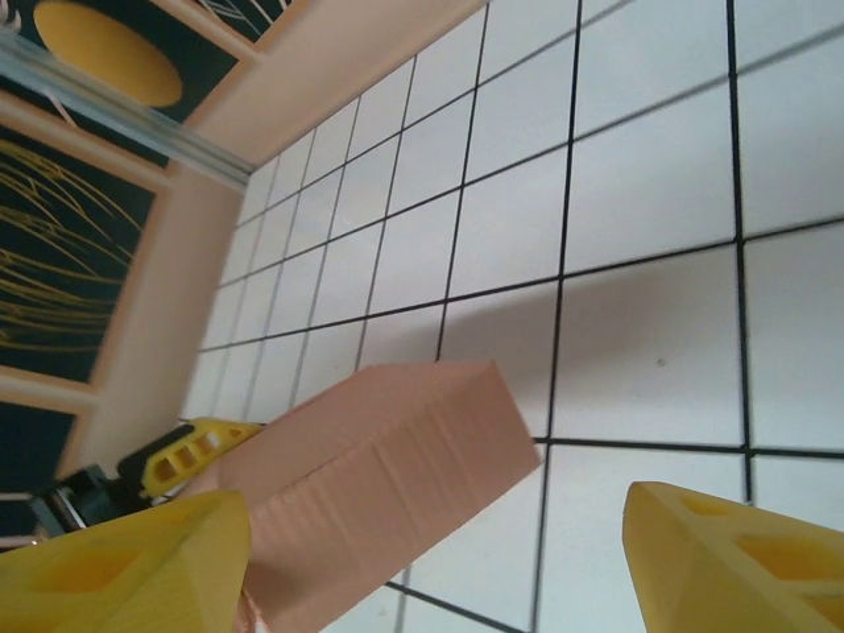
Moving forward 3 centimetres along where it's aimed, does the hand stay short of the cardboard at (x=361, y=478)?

yes

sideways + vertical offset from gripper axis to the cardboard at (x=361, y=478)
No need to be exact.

left: 2 centimetres and down: 4 centimetres

